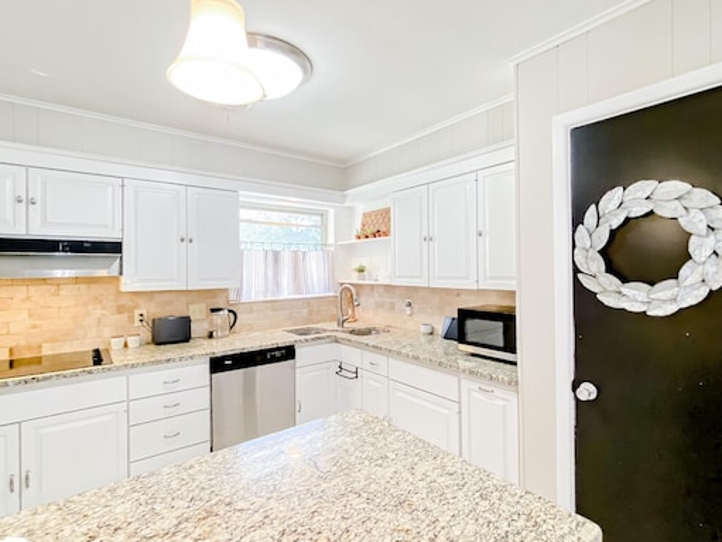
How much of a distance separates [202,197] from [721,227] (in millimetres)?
2996

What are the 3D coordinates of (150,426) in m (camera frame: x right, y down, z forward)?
(-1.28, 0.95, 2.45)

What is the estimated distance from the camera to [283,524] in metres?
0.81

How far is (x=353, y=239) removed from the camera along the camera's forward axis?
12.6 feet

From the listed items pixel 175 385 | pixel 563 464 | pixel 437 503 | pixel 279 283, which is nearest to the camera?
pixel 437 503

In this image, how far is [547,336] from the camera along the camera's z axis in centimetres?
176

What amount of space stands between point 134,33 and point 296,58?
690 mm

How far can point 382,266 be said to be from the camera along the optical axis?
367cm

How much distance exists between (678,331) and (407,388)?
157 centimetres

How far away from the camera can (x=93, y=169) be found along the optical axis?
258cm

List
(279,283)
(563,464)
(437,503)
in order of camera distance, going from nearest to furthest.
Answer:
(437,503)
(563,464)
(279,283)

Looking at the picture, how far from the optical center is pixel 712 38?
129 cm

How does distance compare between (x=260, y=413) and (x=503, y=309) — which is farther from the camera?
(x=260, y=413)

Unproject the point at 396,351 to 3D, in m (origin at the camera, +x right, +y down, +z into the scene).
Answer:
(0.24, 0.54, 2.61)

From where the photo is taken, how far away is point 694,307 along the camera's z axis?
4.40 feet

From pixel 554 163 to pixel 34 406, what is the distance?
2.86 m

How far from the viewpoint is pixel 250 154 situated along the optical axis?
3373mm

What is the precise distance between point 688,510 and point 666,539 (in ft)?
0.52

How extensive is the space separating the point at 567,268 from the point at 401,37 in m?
1.27

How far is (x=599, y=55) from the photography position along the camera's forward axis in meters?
1.58

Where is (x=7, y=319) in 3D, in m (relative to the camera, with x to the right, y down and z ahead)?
(-2.14, 0.29, 2.48)

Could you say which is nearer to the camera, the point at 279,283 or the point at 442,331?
the point at 442,331

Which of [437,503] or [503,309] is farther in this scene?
[503,309]
